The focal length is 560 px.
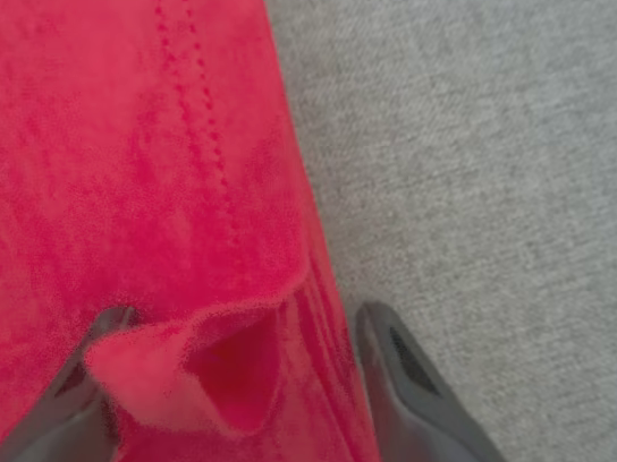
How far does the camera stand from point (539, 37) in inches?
4.47

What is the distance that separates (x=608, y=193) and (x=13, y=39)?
0.11 metres

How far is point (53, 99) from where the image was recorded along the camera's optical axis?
0.329 feet

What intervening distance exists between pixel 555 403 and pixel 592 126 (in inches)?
2.06

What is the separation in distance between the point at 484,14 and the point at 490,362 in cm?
6.6

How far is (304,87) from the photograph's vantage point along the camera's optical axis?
0.363ft

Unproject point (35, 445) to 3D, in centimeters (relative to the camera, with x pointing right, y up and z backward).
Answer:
(-3.7, -2.9, -7.0)

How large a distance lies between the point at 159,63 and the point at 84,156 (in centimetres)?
2.1

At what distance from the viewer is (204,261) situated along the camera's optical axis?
9.9cm

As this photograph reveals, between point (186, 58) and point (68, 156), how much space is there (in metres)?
0.03

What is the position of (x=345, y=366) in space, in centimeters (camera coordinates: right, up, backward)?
(0.7, -2.5, -10.2)

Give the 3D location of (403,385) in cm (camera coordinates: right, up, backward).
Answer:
(1.5, -2.4, -8.6)

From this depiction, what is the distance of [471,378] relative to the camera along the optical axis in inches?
4.10

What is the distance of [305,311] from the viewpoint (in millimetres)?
99

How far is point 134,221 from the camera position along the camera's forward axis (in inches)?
3.92

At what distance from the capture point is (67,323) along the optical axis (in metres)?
0.10

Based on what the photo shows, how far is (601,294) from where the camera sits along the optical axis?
107 mm

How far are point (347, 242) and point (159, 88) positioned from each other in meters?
0.04
